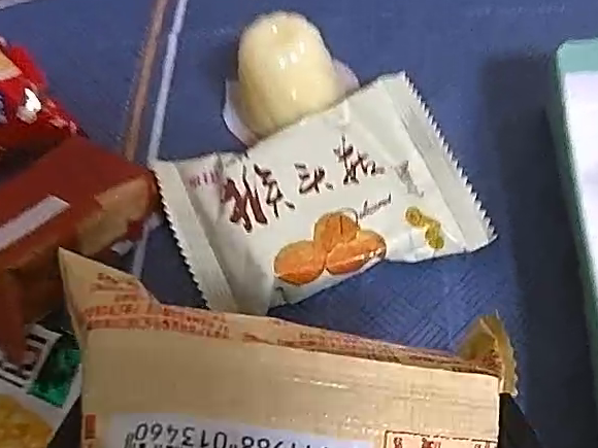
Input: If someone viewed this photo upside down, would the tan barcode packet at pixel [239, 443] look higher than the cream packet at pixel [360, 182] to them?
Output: Yes.
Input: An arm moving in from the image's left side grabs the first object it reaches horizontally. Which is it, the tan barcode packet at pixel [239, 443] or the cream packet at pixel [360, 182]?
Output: The tan barcode packet.
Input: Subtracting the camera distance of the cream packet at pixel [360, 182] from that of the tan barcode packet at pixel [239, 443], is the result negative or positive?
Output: Negative.
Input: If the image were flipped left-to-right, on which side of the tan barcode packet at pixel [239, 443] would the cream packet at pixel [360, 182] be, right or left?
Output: Left.
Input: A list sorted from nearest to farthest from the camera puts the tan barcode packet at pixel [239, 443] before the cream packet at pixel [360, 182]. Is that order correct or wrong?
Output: Correct.
